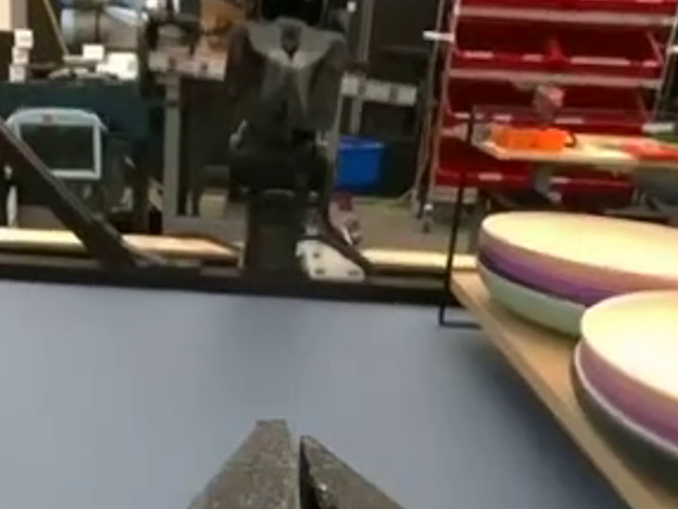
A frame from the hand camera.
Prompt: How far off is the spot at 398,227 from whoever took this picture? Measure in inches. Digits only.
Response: 156.9

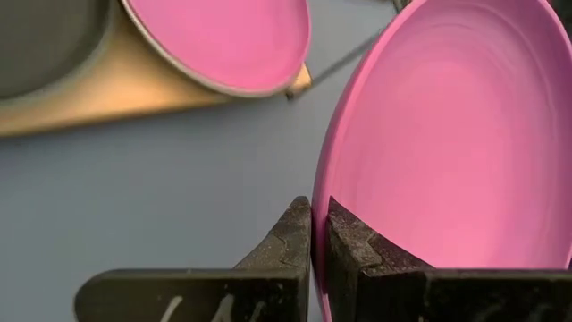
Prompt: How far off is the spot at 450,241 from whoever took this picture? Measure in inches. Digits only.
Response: 6.3

